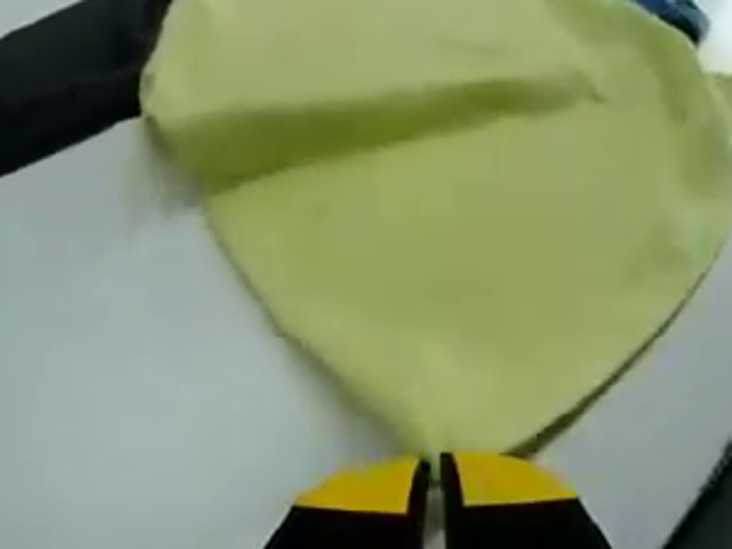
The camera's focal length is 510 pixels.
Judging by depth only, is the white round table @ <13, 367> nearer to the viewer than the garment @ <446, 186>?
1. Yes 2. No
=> 1
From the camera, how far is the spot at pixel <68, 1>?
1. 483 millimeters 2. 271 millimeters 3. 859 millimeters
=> 2
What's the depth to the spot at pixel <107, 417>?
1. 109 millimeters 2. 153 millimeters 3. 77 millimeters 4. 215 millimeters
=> 2
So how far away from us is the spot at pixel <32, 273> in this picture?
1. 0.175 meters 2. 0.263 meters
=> 1
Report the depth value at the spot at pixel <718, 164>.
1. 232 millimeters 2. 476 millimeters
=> 1
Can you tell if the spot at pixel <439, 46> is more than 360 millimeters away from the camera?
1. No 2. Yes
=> 1
